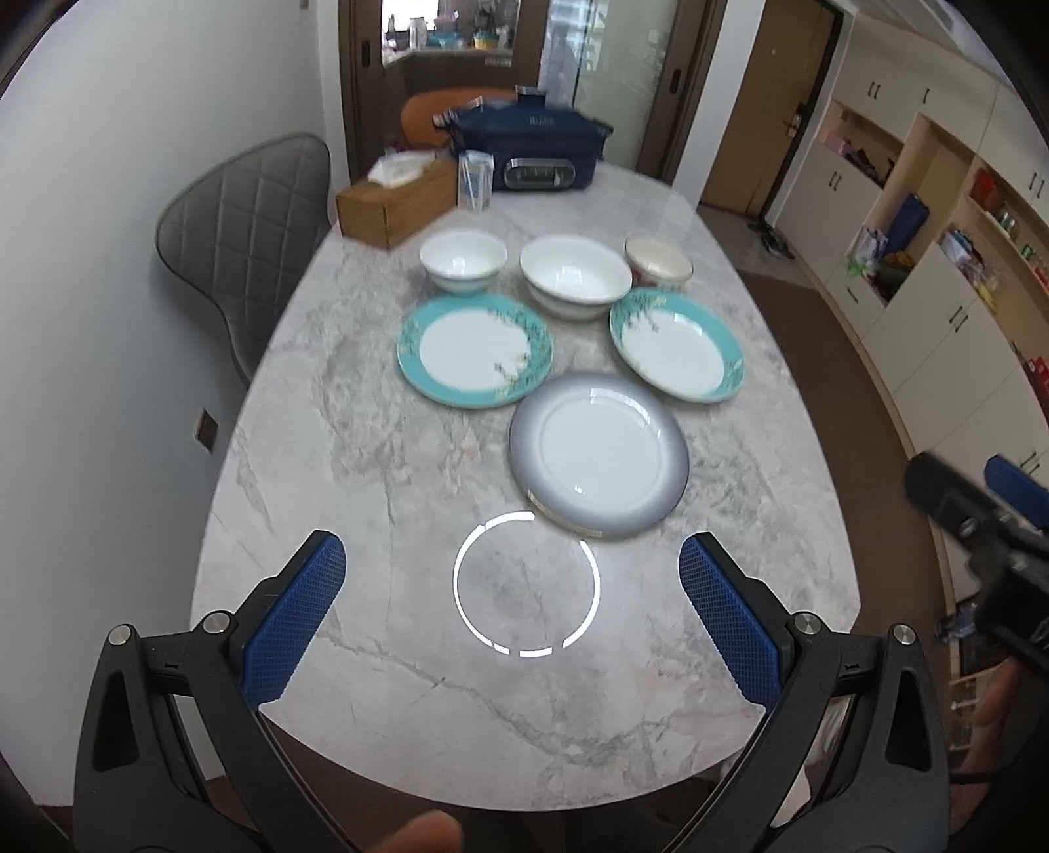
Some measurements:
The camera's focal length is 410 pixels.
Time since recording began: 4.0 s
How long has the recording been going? 4.0 s
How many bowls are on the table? Three bowls
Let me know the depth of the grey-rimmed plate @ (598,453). 46.8 cm
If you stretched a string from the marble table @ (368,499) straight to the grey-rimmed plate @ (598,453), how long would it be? 26.6 cm
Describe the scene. A marble-patterned table holds several plates and bowls, with a tissue box and a dark blue appliance at the far end. A grey quilted chair stands on the left, and pale cabinets line the right side of the room. Two gripper fingers with blue pads reach in from the bottom.
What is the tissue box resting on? The tissue box is resting on the table.
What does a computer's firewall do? It monitors network traffic and blocks connections that aren't allowed.
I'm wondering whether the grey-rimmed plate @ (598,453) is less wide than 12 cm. no
